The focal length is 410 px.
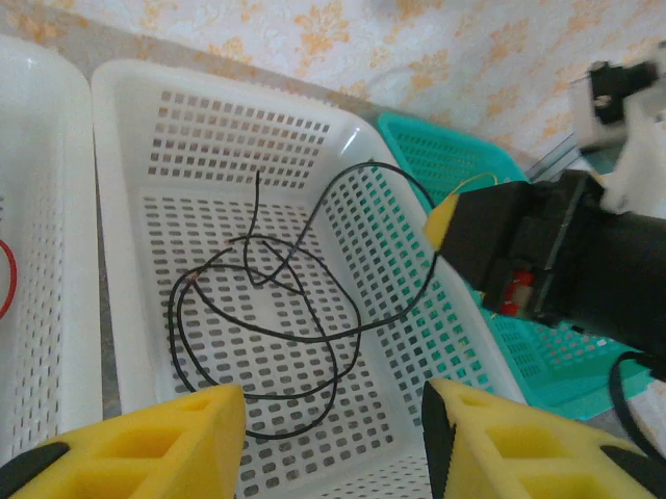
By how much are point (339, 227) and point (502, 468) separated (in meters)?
0.381

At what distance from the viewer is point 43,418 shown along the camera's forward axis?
0.596 ft

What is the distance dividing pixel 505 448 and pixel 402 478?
0.241 metres

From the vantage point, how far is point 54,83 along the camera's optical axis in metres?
0.263

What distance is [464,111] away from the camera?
533mm

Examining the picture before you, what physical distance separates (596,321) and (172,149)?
0.331m

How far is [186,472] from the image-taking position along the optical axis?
0.202 ft

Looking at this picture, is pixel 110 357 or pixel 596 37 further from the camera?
pixel 596 37

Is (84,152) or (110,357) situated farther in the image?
(84,152)

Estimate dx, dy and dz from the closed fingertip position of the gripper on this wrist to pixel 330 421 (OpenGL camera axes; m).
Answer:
(0.001, -0.101, -0.230)

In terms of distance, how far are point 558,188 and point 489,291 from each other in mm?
51

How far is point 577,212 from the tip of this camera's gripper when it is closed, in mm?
129

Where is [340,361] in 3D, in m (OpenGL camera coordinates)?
(0.011, -0.098, -0.361)

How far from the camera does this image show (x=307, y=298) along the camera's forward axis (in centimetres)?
38.4

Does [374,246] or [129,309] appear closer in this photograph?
[129,309]

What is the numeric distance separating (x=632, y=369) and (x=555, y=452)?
0.474m

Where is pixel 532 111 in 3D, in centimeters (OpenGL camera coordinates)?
(29.0, 19.7, -57.7)

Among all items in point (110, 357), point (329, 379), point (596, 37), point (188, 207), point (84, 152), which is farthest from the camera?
point (596, 37)

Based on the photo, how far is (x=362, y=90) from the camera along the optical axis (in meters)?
0.452

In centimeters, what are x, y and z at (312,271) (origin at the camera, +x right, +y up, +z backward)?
(-1.5, -2.1, -40.6)

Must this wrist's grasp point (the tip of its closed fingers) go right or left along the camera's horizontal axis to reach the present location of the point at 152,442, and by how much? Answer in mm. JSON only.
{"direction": "left", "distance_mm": 33}

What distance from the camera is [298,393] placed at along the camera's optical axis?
0.324 m

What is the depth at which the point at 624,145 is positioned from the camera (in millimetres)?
177

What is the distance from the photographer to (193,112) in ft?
1.118

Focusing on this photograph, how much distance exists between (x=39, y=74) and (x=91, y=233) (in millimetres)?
134

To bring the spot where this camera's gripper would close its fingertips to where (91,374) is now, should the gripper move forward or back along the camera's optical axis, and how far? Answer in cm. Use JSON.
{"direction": "forward", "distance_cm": 8.0}

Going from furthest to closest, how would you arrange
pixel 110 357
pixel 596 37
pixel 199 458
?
pixel 596 37 > pixel 110 357 > pixel 199 458
